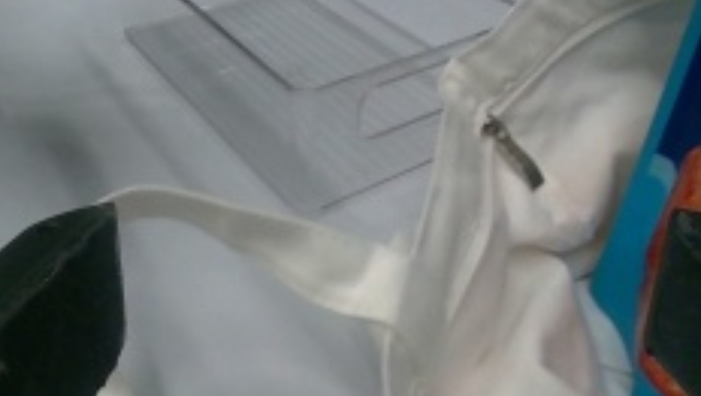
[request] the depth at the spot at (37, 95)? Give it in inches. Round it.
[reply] 17 in
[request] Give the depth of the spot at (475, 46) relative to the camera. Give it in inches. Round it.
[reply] 11 in
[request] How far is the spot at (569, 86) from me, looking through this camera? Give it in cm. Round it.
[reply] 29 cm
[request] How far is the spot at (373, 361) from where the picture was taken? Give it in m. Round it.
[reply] 0.28 m
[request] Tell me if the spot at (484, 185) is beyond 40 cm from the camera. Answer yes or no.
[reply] no
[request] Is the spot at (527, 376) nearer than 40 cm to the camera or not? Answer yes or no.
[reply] yes
